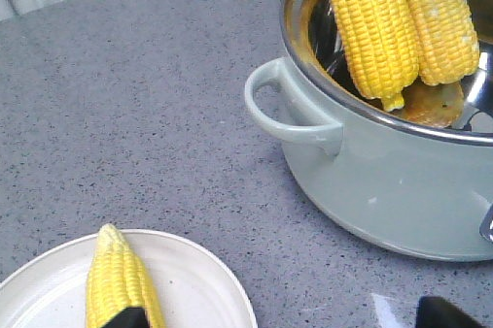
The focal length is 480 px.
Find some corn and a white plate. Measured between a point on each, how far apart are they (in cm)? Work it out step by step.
Corn: pixel (375, 28), depth ≈ 33.0 cm
White plate: pixel (34, 314), depth ≈ 33.6 cm
Gap in the image plane ≈ 30.6 cm
Depth gap = 33.6 − 33.0 = 0.6 cm
Distance = √(gap in the image plane² + depth gap²) = √(30.6² + 0.6²) = 30.6 cm
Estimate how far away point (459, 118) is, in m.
0.399
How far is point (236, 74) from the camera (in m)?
0.495
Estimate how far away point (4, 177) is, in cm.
42.9
